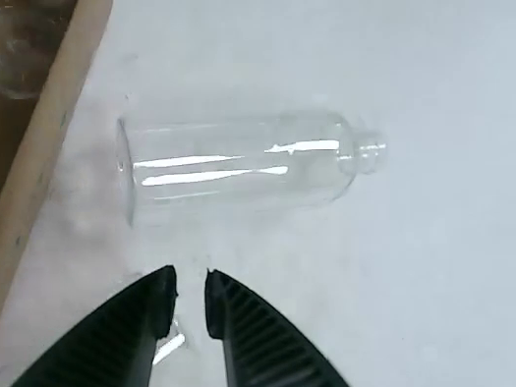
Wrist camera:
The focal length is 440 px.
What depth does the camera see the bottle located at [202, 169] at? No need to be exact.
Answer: It's roughly 0.22 m from the lens.
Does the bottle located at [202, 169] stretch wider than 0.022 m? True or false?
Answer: True.
